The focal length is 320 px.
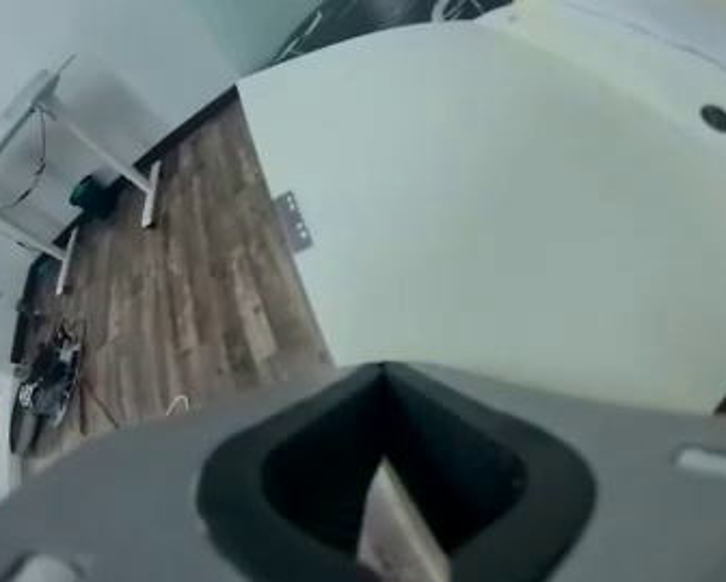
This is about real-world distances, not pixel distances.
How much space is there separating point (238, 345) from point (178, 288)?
460mm

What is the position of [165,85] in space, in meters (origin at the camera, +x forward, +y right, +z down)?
(1.528, -1.224, -1.169)

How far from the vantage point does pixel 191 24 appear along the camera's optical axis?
1.298 meters

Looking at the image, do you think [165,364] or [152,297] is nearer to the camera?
[165,364]

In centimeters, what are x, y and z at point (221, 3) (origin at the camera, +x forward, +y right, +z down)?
(123.8, -80.1, -150.2)

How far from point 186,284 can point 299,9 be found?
5.543 feet

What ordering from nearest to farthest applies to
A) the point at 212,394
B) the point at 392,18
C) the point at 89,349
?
the point at 392,18
the point at 212,394
the point at 89,349

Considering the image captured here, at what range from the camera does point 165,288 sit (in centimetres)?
135.1

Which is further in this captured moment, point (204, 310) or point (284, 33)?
point (284, 33)

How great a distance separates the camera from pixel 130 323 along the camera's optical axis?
1.360 metres

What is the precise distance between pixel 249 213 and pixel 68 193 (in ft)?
5.510

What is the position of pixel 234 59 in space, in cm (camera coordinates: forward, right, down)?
(151.2, -77.7, -130.8)

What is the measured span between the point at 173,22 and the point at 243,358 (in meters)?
1.790

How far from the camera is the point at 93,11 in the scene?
1014 mm

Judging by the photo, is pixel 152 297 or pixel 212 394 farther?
pixel 152 297

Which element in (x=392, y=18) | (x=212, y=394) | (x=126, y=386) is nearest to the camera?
(x=392, y=18)

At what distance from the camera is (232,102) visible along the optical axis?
183.2 centimetres

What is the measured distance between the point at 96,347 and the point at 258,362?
101.7 centimetres

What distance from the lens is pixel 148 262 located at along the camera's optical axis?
4.849ft

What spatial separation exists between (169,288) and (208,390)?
21.06 inches

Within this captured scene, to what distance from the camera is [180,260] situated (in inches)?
54.54

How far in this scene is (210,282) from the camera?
4.149ft

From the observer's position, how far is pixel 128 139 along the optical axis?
5.569 feet
